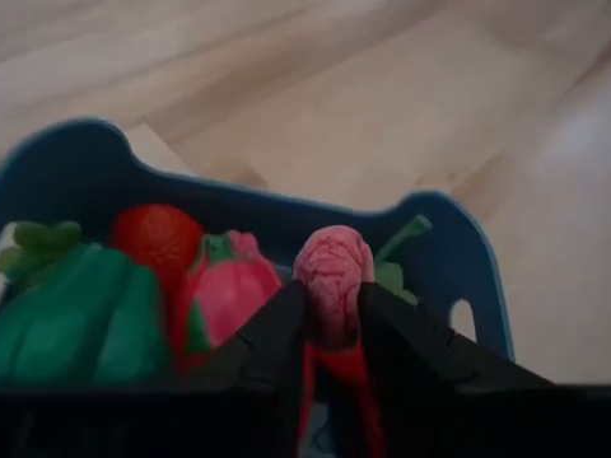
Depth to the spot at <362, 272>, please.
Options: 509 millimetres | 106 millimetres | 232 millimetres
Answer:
106 millimetres
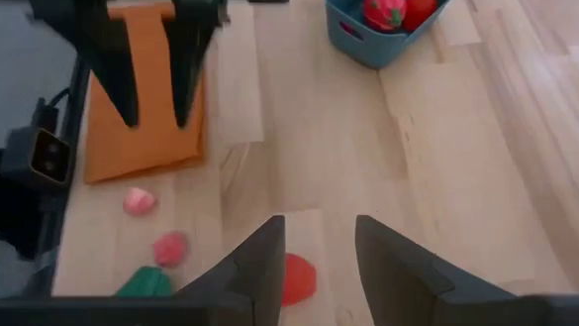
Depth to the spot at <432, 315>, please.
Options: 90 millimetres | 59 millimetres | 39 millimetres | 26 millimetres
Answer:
59 millimetres
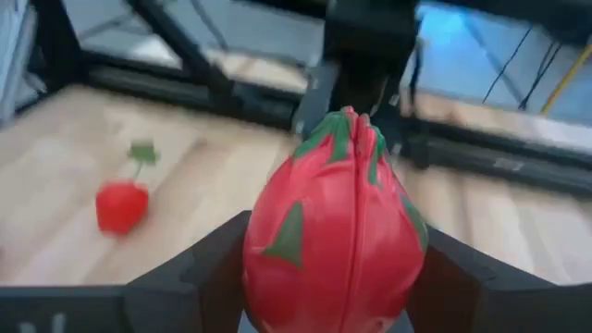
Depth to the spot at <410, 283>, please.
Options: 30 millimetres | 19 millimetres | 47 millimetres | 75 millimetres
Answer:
75 millimetres
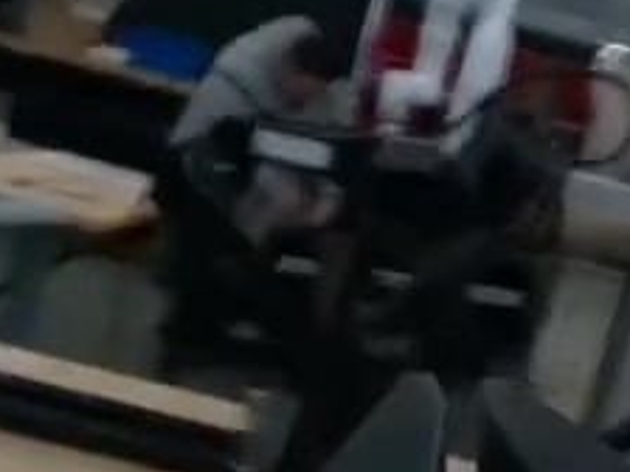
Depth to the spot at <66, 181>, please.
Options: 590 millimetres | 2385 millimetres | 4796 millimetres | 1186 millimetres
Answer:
2385 millimetres
